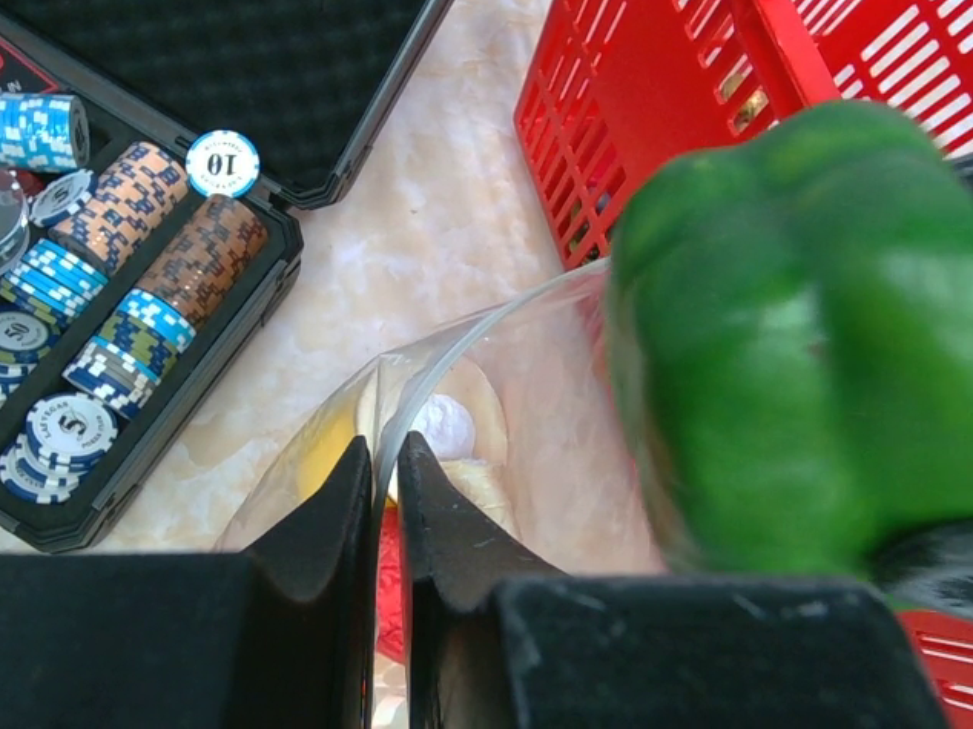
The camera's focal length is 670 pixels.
### How much left-right adjustment before the fingers are lined up with the green pepper at pixel (818,295)? Round it. Answer in a sentence.
That's 5cm right.

### How far forward along the gripper's pointing direction does the basket at pixel (668,72) sit relative to the gripper's fingertips? Round it. Answer in a sentence.
I'd say 21cm.

### Is the basket at pixel (668,72) left or right of the gripper, and by how much? Round it. Answer in a sentence.
That's 13cm right.

